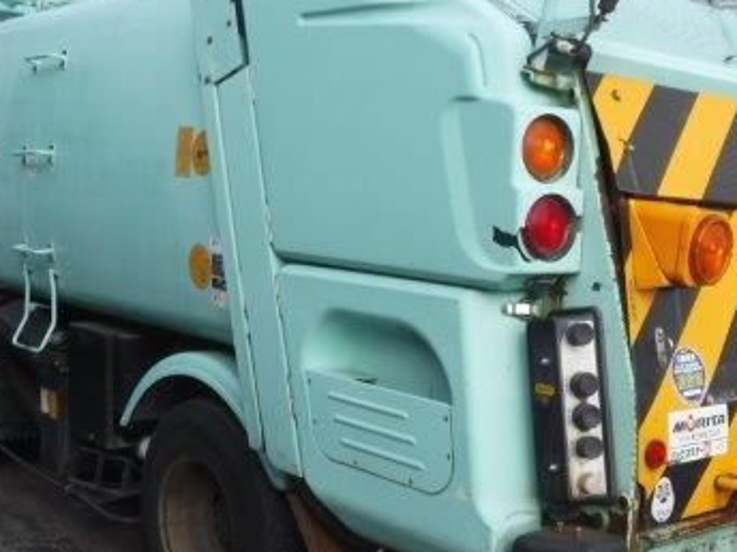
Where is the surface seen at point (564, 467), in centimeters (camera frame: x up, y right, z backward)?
(-44, 45, -258)

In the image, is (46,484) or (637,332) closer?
(637,332)

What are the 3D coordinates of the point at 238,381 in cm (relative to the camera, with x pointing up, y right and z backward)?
(-32, -38, -348)

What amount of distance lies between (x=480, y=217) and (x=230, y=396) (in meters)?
1.25

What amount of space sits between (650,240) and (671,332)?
0.26 metres

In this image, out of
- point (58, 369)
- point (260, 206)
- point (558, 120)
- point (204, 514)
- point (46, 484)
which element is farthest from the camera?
point (46, 484)

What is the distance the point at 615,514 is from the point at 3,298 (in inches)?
143

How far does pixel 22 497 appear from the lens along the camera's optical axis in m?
5.60

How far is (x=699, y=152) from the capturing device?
2.92m

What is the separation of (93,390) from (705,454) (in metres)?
2.49

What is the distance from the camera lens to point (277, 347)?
3.19 metres

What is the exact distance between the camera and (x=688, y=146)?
114 inches

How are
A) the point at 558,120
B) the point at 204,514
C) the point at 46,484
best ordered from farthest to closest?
the point at 46,484 → the point at 204,514 → the point at 558,120

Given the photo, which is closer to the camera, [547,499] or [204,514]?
[547,499]

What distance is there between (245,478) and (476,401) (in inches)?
44.8

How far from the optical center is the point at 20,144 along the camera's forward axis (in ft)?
15.8

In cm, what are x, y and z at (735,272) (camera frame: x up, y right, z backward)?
(1, 99, -299)

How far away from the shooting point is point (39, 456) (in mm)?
5540

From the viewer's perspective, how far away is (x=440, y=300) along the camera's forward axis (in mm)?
2664

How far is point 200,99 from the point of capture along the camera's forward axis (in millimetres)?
3566

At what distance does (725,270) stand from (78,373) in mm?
2667

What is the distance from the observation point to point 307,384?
10.1 feet

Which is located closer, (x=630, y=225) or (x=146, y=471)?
(x=630, y=225)
